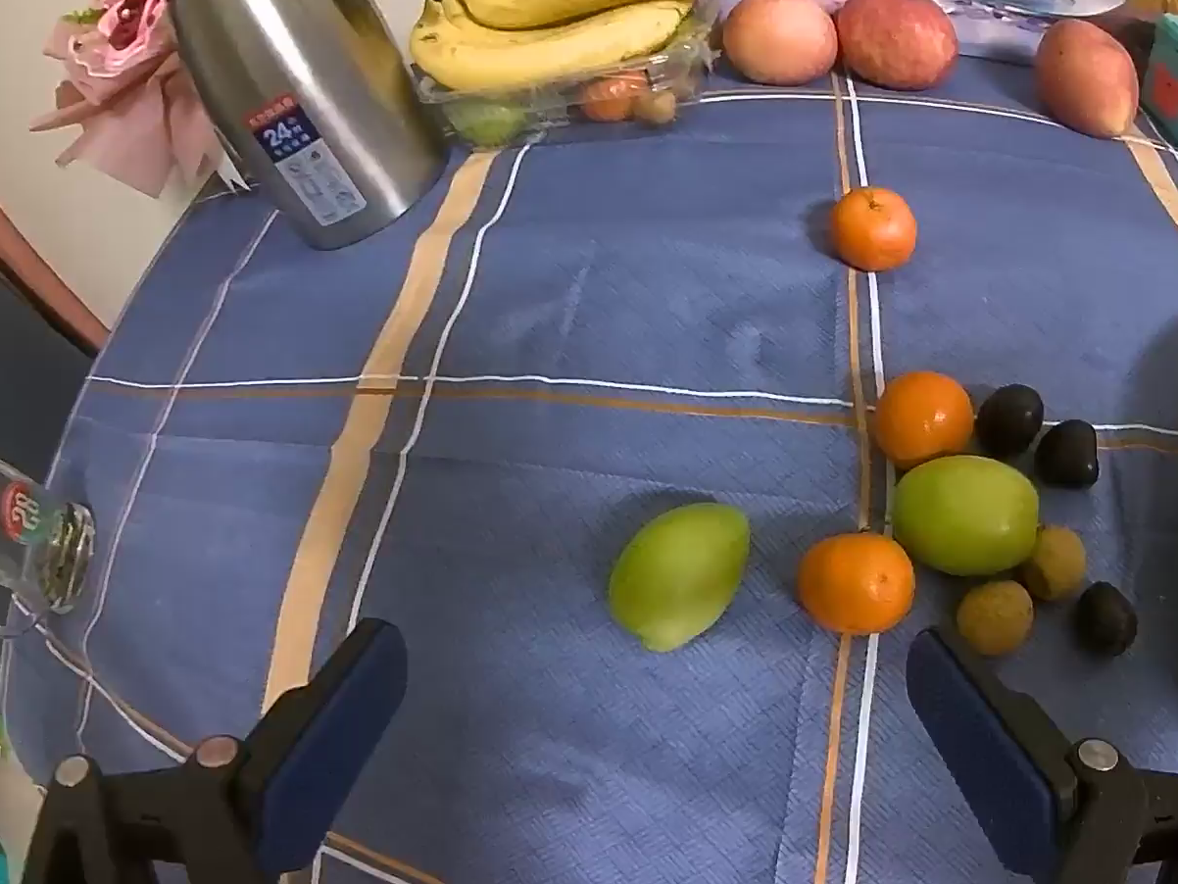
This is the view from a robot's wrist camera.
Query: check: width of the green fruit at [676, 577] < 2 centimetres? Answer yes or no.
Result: No.
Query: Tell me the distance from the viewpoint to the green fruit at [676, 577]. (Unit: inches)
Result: About 6.9 inches.
